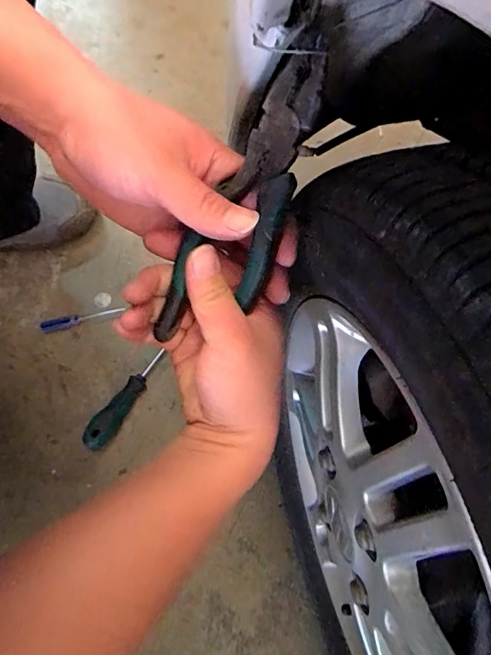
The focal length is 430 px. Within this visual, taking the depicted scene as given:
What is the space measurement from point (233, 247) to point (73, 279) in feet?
1.42

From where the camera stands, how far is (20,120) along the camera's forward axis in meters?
0.26

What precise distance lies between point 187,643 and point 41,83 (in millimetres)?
610

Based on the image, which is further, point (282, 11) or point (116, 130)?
point (116, 130)

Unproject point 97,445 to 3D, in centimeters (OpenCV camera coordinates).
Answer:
(-20.4, 16.3, 59.8)

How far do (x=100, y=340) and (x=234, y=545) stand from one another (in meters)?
0.34

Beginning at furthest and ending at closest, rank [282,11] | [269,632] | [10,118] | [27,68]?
[269,632] > [10,118] > [27,68] > [282,11]

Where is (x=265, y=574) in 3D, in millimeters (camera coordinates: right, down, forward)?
(27, 328, 576)

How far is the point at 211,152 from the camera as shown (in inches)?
10.30

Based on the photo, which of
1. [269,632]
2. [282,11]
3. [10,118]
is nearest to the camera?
[282,11]

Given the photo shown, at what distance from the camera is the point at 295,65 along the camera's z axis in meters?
0.24

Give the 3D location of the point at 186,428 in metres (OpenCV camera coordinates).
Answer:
(-0.041, 0.071, 0.303)

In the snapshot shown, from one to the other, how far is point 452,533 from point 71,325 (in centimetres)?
56.3

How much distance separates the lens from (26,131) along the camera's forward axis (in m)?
0.27

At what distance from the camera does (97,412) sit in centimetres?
61.1

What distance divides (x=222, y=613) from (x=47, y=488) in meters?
0.28

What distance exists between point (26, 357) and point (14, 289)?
10.7 cm

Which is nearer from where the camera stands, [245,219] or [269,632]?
[245,219]

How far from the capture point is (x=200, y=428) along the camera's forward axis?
29.1 cm

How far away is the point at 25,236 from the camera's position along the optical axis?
63.9 centimetres

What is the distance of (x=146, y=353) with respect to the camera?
0.64 m

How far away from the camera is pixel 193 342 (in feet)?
1.07

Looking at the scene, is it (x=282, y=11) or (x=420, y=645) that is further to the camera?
(x=420, y=645)
